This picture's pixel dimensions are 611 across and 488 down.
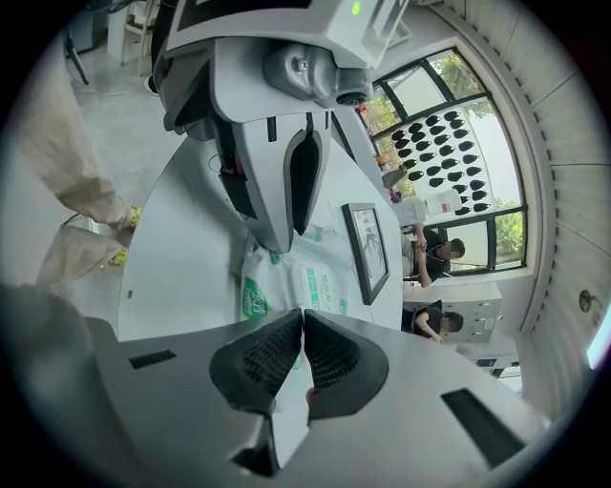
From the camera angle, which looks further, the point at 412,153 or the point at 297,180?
the point at 412,153

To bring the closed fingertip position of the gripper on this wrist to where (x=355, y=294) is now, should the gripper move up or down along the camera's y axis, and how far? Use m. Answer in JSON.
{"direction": "down", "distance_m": 0.048}

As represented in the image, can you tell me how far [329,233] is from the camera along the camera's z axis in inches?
6.71

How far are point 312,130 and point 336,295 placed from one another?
16.5 centimetres

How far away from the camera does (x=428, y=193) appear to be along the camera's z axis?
5.889 ft

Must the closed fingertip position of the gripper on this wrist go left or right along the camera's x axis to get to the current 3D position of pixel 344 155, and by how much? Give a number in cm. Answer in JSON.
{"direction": "right", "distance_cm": 9.9}

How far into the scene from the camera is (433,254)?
1299 millimetres

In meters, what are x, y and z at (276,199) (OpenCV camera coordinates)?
(-0.017, -0.024, 0.082)

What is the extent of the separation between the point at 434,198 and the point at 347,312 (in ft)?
6.701

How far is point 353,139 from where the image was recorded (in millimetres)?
1947

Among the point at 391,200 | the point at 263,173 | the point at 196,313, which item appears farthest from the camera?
the point at 391,200

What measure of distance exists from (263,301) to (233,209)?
0.088 m

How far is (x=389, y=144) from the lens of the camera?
1896 mm

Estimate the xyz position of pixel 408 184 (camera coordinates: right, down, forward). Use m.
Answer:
(1.664, -0.918, 1.960)

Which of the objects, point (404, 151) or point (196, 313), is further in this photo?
point (404, 151)

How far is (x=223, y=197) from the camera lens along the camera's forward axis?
0.396 ft

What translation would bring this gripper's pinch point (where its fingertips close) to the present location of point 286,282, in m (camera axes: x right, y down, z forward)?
(-0.009, -0.017, 0.012)

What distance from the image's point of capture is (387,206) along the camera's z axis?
487 mm

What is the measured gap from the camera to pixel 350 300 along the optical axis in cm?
23.7

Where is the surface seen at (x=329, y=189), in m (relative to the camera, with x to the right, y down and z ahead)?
(0.042, -0.091, 0.242)

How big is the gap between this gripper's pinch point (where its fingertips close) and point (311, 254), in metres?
0.058

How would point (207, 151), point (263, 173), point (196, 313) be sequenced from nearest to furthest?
point (263, 173)
point (196, 313)
point (207, 151)

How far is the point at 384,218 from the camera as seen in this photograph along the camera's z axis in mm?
436

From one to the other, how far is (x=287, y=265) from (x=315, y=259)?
0.118ft

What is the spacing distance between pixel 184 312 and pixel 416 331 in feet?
6.803

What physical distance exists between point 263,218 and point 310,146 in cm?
6.6
